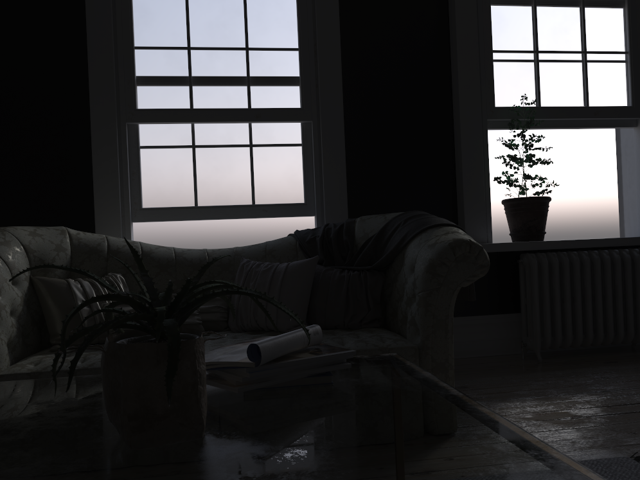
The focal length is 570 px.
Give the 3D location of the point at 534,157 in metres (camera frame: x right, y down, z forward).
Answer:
(1.74, -0.67, 4.64)

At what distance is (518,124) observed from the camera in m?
4.66

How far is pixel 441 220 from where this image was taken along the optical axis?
10.8ft

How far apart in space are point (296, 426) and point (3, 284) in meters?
2.33

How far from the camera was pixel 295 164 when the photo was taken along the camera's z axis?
14.4 feet

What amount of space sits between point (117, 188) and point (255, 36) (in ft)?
5.02

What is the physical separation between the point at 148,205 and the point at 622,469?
3.38 meters

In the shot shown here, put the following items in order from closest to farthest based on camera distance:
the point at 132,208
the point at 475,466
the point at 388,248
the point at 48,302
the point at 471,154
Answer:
the point at 475,466, the point at 48,302, the point at 388,248, the point at 132,208, the point at 471,154

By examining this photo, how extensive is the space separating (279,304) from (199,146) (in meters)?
3.40

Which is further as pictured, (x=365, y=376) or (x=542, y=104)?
(x=542, y=104)

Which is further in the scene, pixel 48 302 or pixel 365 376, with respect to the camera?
pixel 48 302

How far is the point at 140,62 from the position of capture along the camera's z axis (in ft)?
13.7

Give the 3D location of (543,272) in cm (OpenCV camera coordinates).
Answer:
(170, 24, 432)

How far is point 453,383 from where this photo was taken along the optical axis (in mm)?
2841

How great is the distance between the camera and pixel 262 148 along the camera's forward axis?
4364 millimetres

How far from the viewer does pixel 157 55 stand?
4210 millimetres

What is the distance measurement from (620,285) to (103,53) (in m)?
4.23

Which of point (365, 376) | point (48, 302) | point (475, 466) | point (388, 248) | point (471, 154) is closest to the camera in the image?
point (475, 466)

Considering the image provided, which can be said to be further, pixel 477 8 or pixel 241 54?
pixel 477 8

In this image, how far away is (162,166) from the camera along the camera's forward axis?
4.25 m

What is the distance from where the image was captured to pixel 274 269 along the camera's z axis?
3.40m

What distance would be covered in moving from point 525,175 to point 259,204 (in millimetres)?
2014

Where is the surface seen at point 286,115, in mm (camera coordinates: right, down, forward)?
(-255, -941, 4321)
